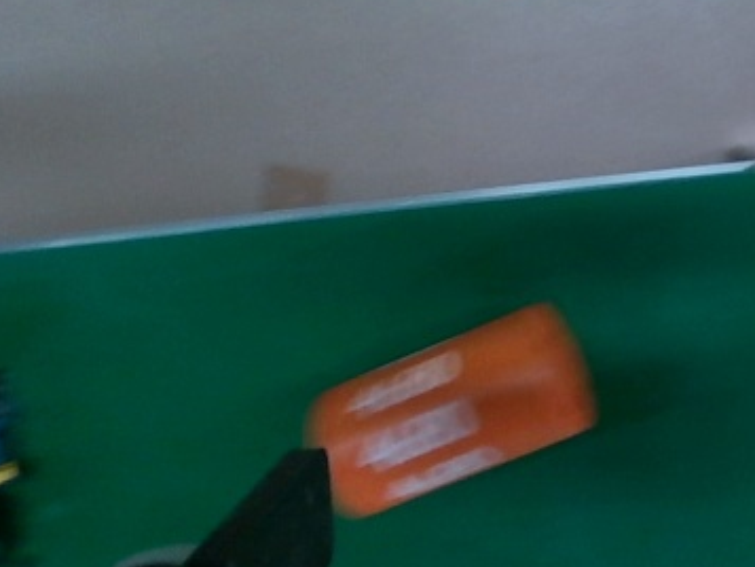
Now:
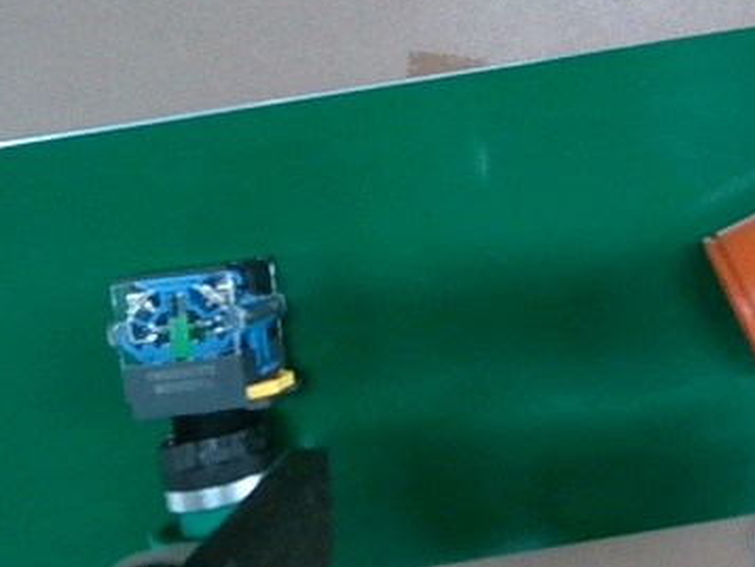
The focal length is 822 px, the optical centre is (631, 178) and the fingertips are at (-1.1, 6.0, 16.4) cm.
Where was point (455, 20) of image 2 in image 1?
[305, 139]
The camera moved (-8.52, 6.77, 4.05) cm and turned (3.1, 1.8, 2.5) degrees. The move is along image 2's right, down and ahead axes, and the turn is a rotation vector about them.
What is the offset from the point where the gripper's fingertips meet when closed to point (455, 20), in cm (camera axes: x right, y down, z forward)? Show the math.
In image 1: (305, 139)
Lens distortion: small
Without the rotation = (305, 139) rotated by (-3.1, -1.8, -2.5) degrees = (275, 198)
Shift in x = 275 - 455 = -180 px
Pixels from centre = 275 - 631 = -356 px
Depth = (focal length * move right - pixels from centre * move ahead) / shift = (822 * (-8.52) - (-356) * 4.05) / (-180) = (-7003.44 - (-1441.8)) / (-180) = -5561.64 / (-180) = 30.9 cm
Right of the camera = (x - centre x) * depth / focal length = (455 - 631) * 30.9 / 822 = -6.6 cm
Down from the camera = (y - centre y) * depth / focal length = (20 - 178) * 30.9 / 822 = -5.9 cm
Offset = (right, down, depth) - fingertips = (-6.6, -5.9, 30.9) - (-1.1, 6.0, 16.4) = (-5.5, -11.9, 14.5) cm
Would the fingertips close on that exact spot? no
